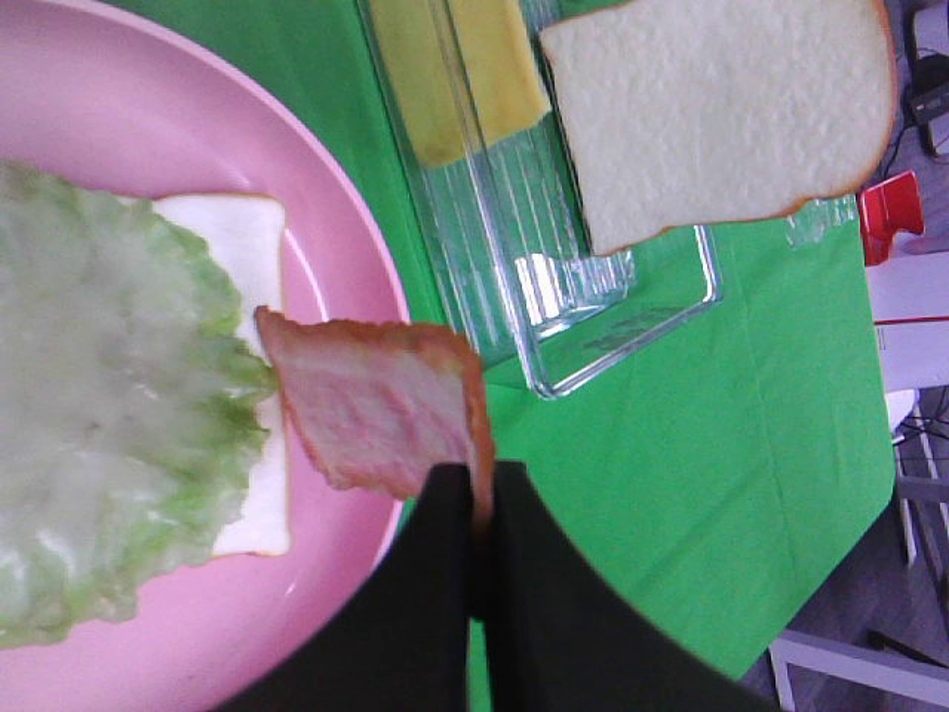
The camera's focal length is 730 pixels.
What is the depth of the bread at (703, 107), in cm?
28.5
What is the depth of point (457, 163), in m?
0.281
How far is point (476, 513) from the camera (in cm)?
10.2
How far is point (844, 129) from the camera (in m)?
0.278
